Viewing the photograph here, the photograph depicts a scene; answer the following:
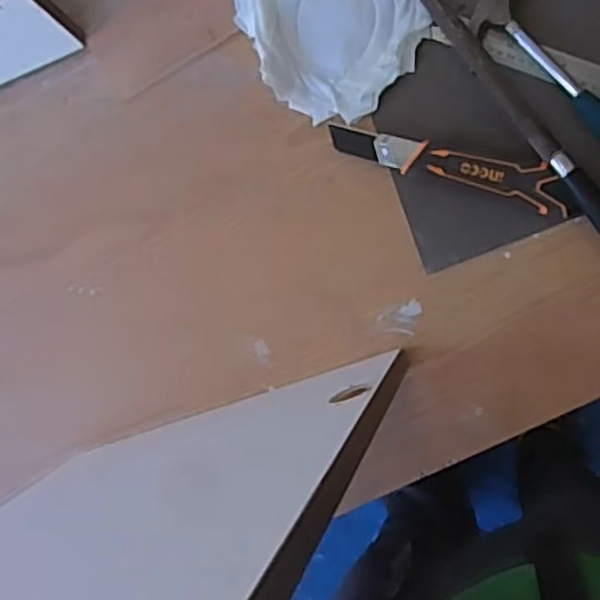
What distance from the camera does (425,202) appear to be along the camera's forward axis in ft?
2.06

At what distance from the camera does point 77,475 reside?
69.9 cm

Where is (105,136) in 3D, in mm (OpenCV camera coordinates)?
(-186, -163, 743)

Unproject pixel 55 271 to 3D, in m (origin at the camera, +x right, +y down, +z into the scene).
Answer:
(-0.235, -0.032, 0.765)

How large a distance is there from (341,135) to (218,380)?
0.26 metres

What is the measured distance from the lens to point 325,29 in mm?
642

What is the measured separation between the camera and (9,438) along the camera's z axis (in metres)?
0.77

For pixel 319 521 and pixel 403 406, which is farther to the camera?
pixel 403 406

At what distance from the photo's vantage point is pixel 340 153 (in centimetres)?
65.7

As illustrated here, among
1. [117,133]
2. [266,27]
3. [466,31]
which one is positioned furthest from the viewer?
[117,133]

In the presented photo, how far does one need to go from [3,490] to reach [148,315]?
0.21 meters

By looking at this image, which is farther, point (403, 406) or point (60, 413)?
point (60, 413)

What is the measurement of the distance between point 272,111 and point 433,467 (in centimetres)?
36.0

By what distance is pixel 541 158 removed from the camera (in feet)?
1.89

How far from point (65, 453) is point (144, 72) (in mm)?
375

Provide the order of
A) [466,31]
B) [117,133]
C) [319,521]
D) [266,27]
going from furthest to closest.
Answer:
[117,133] > [266,27] > [466,31] > [319,521]

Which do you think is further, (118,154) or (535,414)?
(118,154)

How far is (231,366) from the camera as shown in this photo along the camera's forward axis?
0.71 m

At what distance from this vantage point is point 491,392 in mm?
636

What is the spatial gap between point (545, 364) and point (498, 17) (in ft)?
1.02

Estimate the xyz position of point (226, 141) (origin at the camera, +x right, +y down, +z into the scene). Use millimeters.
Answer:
(-66, -151, 694)

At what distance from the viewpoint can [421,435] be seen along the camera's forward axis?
0.65 metres

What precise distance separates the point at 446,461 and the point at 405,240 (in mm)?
204
